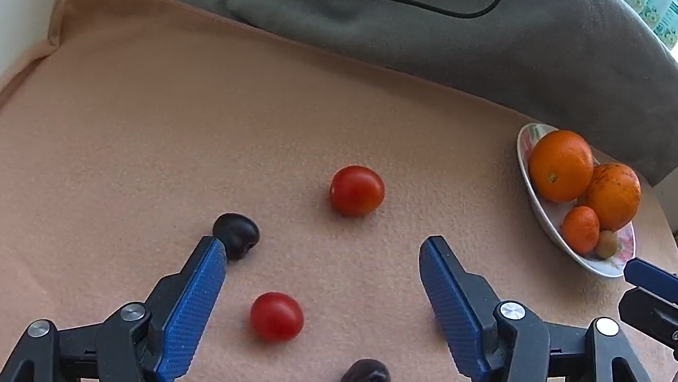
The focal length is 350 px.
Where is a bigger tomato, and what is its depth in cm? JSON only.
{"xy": [357, 191], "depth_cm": 20.2}
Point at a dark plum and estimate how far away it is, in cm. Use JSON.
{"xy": [364, 381], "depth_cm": 12.9}
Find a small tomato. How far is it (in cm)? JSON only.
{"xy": [276, 316], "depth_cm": 14.2}
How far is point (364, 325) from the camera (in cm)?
16.7
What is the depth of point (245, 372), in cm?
13.3
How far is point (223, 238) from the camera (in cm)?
16.4
